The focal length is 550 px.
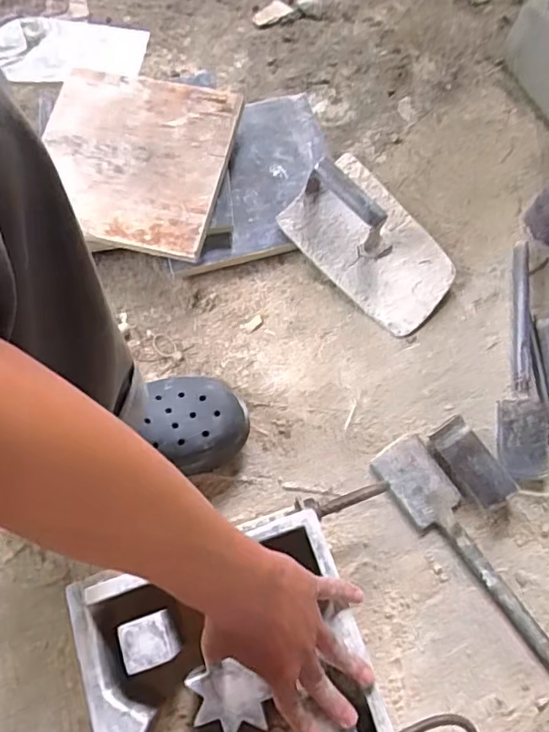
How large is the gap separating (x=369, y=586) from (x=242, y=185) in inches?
20.96

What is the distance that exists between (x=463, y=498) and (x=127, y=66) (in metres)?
0.803

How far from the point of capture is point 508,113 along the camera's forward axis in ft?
2.853

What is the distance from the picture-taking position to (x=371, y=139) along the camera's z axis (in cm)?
82.5

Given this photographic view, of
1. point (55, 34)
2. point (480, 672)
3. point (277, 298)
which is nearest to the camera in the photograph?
point (480, 672)

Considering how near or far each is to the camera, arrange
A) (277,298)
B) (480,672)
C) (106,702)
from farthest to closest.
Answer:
(277,298)
(480,672)
(106,702)

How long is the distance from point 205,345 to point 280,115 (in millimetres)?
360

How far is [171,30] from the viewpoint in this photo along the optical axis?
0.904 metres

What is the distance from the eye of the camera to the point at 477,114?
34.01 inches

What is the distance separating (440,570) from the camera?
0.609m

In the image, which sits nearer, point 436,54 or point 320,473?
point 320,473

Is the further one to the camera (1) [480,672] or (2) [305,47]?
(2) [305,47]

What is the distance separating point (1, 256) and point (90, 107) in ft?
2.021

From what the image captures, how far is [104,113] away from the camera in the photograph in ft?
2.440

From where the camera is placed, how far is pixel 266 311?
0.709m

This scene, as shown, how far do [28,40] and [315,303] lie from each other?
62.9cm

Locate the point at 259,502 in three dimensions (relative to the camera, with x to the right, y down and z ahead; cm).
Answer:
(-1.7, 15.6, 63.3)

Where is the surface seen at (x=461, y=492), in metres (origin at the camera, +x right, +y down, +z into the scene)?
(0.218, 0.147, 0.640)

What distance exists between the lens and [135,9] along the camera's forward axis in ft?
3.008

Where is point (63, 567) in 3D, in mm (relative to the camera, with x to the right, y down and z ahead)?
(-229, 218, 598)

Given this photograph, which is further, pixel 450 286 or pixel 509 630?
pixel 450 286

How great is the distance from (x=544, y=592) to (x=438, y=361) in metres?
0.287

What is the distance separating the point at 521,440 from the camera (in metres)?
0.658
